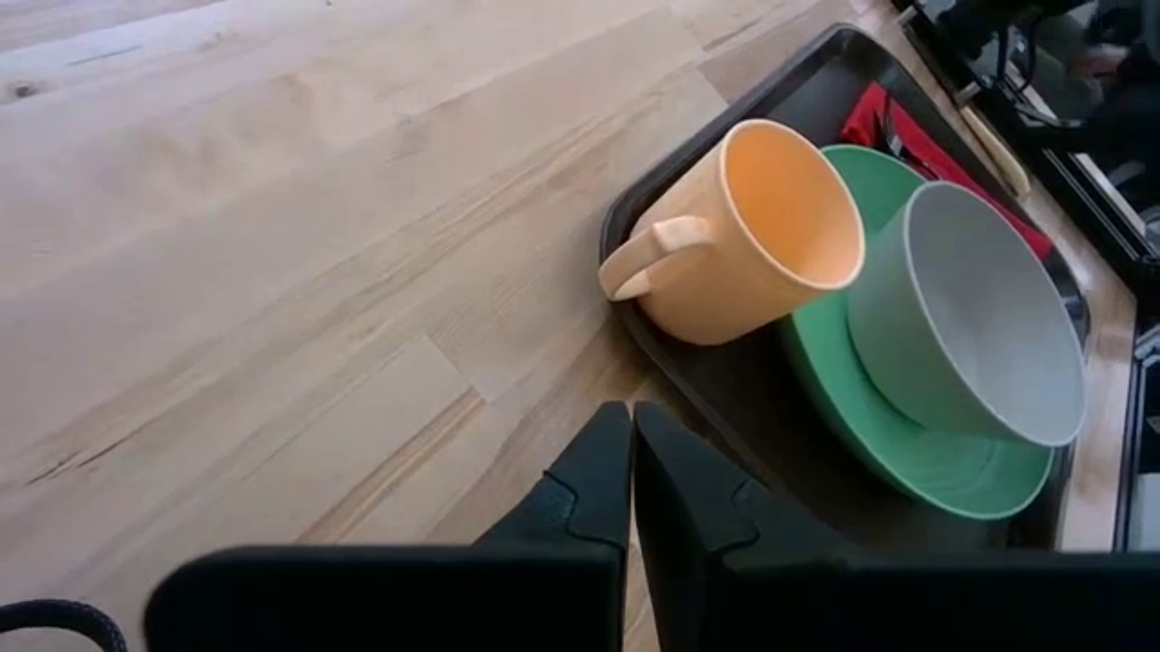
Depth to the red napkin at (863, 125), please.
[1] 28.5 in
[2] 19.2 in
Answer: 2
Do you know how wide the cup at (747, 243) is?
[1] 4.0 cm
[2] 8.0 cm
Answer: 2
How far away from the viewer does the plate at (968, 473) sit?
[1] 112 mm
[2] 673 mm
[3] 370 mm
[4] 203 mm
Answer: 3
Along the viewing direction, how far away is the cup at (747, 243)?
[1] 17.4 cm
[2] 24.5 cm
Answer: 2
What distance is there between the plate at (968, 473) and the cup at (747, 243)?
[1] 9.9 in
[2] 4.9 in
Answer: 1
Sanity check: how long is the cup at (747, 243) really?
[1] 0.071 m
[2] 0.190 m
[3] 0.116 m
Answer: 3
